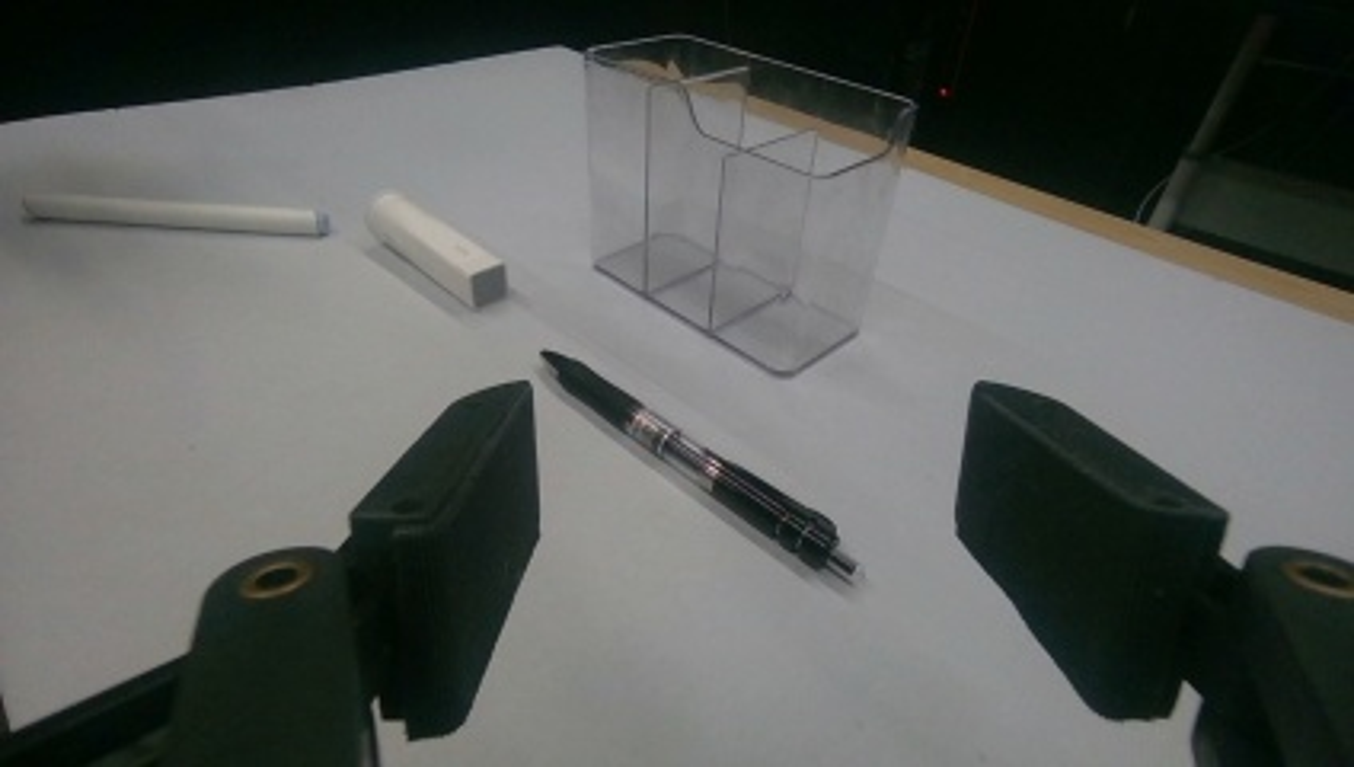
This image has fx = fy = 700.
Q1. Looking at the picture, what's the actual width of the white tube near column 448, row 257?
A1. 24 millimeters

Q2. Please work out how wide the organizer is.
A2. 130 millimeters

Q3. How much distance separates the camera from the organizer?
A3. 262 millimeters

